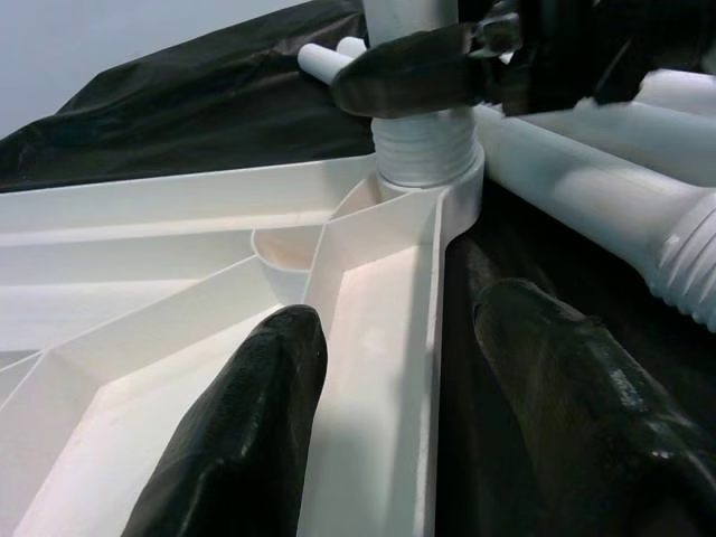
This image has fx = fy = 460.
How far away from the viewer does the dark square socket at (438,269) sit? This photo doesn't show any dark square socket.
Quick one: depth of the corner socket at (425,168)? 217 mm
